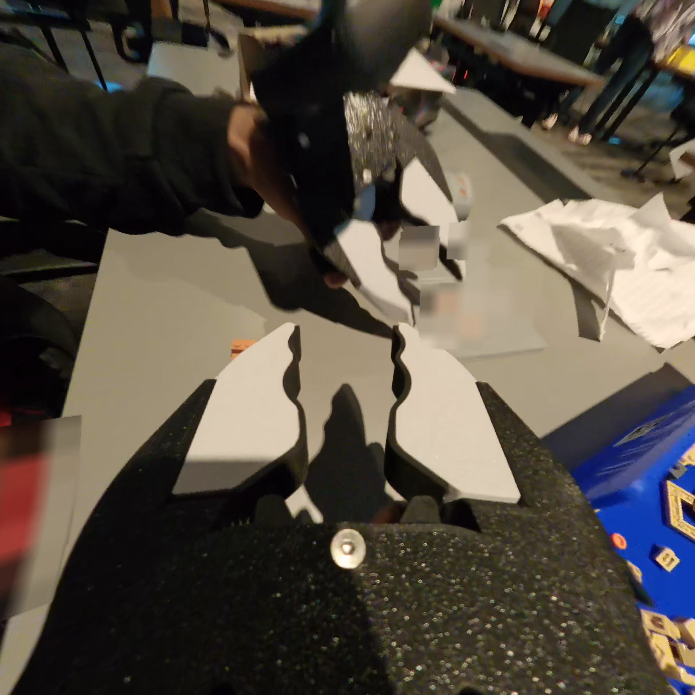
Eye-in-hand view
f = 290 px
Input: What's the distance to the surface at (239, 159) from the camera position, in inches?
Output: 8.3
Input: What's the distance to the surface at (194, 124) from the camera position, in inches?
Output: 8.2
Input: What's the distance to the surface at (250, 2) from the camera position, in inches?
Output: 49.6
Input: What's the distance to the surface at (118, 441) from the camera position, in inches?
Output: 6.6
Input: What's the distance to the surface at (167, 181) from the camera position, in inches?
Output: 8.8
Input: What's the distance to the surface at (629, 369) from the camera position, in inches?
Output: 10.9
